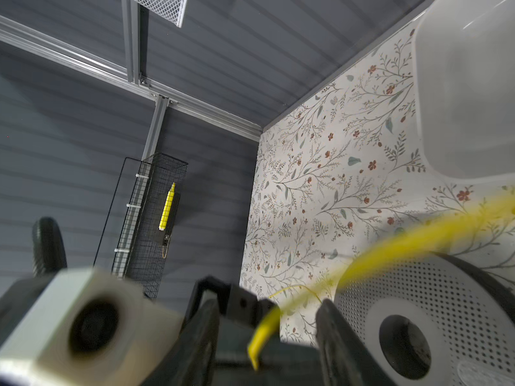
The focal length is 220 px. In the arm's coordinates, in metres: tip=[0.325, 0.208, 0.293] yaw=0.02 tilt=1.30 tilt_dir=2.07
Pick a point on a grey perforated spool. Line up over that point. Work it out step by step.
Grey perforated spool: pixel (484, 350)
Spot straight below the gripper: (472, 319)
Gap right in the image ≈ -0.001 m
Gap up in the image ≈ -0.020 m
Image right, in the arm's axes = (cos(yaw), sin(yaw)) = (cos(0.02), sin(0.02)) = (1.000, 0.020)
Image up, in the arm's axes = (-sin(yaw), cos(yaw)) = (-0.020, 1.000)
Move = gap right · image right + gap up · image up = -0.001 · (1.000, 0.020) + (-0.020) · (-0.020, 1.000) = (-0.001, -0.020) m
New position = tip + move = (0.325, 0.208) + (-0.001, -0.020) = (0.324, 0.188) m
Length of the move = √((-0.001)² + (-0.020)²) = 0.02002 m
Lined up already (within 0.02 m)? 0.02002 ≥ 0.02, so no
